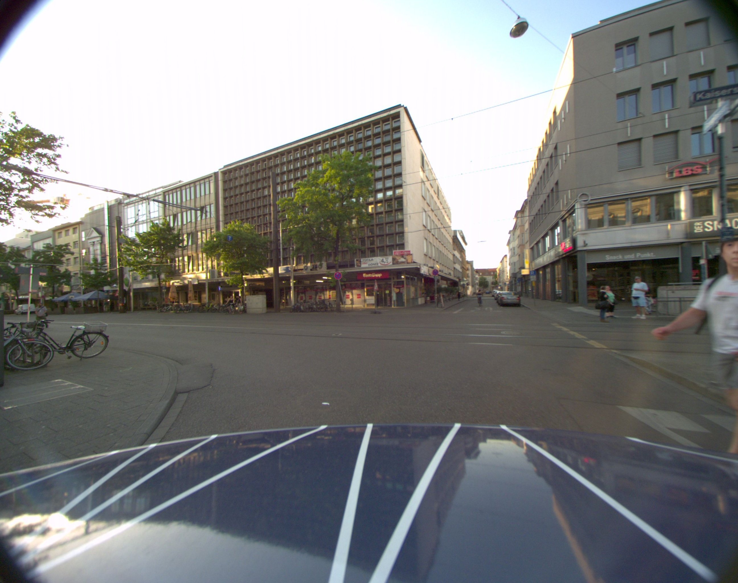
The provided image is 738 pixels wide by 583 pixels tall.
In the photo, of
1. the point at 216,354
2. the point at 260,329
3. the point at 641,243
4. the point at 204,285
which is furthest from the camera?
the point at 204,285

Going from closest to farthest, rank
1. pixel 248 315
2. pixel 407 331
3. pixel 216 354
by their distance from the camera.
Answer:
pixel 216 354 → pixel 407 331 → pixel 248 315

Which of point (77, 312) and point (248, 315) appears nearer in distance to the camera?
point (248, 315)

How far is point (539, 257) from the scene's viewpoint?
31.3m

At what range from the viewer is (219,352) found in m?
8.27

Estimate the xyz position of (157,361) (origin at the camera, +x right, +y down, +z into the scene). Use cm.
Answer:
(-610, 192, 743)

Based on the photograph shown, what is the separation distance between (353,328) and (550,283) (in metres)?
25.7

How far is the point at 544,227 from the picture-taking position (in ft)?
93.3

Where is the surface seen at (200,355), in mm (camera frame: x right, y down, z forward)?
(-5164, 1871, 7889)

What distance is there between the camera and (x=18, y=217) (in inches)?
576

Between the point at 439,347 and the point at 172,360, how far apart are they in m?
7.80

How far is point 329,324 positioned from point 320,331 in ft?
8.56

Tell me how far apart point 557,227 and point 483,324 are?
1874cm

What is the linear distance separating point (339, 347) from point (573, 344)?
712 cm

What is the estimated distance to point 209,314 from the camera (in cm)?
2562

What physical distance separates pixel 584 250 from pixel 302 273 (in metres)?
22.3

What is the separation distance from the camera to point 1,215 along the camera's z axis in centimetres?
1266

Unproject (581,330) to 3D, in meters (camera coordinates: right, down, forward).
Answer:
(8.27, 1.39, 10.16)

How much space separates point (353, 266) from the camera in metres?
24.9

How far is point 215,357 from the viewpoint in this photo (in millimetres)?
7575

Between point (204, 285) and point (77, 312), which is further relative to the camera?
point (77, 312)

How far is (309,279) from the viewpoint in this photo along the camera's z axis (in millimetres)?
32079
